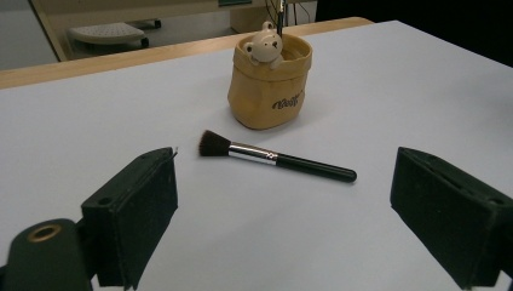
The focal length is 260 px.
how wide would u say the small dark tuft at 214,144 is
1.0 inches
